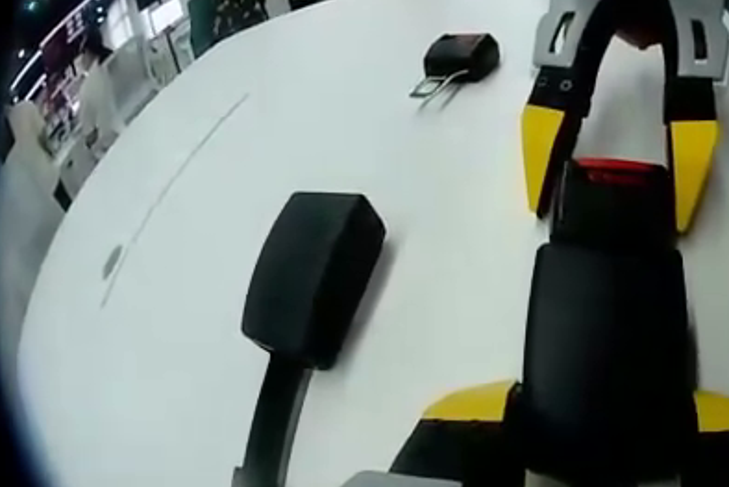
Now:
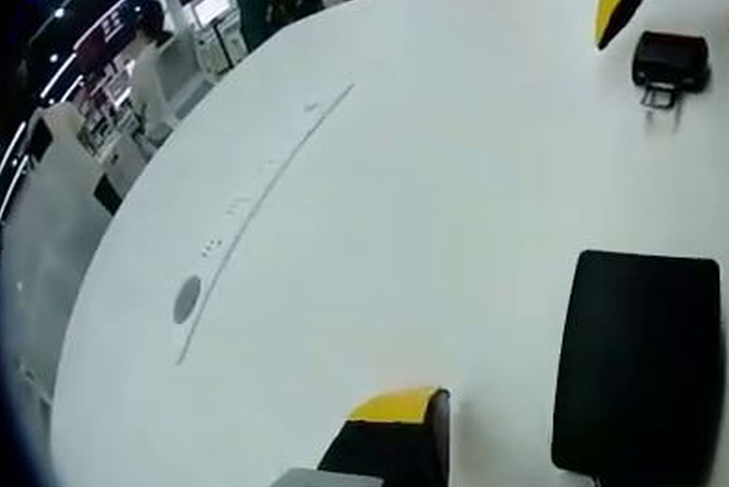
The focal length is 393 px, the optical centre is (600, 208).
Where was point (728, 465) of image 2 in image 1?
[362, 363]
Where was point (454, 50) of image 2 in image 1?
[324, 60]
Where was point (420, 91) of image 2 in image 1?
[288, 94]
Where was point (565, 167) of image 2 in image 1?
[347, 143]
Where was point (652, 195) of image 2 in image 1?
[394, 159]
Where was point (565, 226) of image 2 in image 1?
[327, 184]
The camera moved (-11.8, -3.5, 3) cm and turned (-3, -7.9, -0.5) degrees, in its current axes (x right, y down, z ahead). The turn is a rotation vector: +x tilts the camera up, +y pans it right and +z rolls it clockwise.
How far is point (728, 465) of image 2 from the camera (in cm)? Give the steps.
Same point in image 1: (362, 363)
Lens distortion: too large to triangulate
Depth by eye ~ 10.8 cm
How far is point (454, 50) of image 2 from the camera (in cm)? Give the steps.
Same point in image 1: (324, 60)
Lens distortion: too large to triangulate
Depth by eye ~ 33.5 cm
